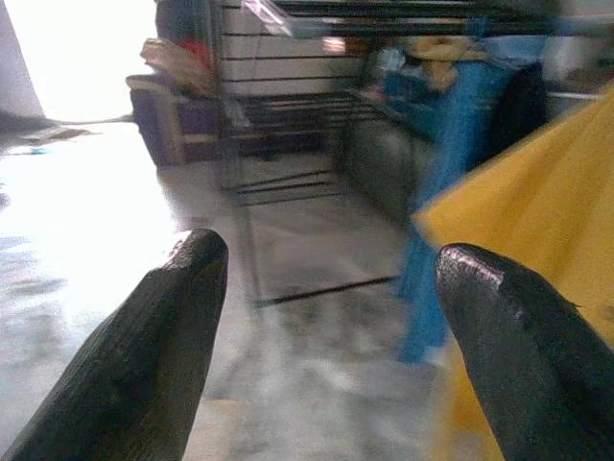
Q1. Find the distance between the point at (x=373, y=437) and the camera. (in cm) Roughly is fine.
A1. 88 centimetres

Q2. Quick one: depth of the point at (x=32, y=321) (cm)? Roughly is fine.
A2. 113 centimetres

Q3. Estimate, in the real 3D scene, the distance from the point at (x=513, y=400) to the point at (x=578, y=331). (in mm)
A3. 17 millimetres

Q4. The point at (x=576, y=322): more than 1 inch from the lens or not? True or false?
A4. True

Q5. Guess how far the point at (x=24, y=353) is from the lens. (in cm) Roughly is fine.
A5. 102 centimetres

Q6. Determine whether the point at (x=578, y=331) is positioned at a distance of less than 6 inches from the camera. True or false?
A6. True

